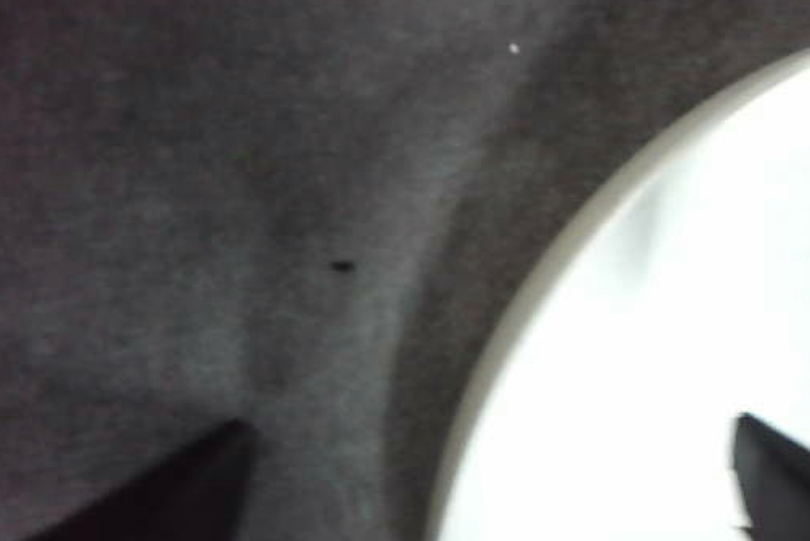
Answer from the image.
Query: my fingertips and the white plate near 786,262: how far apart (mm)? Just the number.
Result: 82
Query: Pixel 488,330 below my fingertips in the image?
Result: no
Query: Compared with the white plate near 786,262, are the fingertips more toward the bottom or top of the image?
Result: bottom
